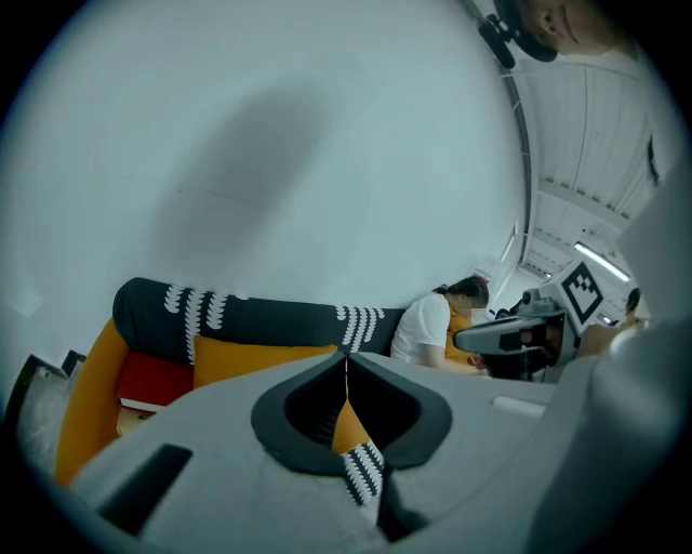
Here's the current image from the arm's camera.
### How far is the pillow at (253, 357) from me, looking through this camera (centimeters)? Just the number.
40.6

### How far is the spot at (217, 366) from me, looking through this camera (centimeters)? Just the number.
33.4

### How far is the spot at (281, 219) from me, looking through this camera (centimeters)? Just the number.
44.4

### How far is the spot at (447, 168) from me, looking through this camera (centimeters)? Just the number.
66.2

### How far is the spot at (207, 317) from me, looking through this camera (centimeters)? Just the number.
38.7

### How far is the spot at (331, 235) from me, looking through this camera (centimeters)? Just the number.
54.8

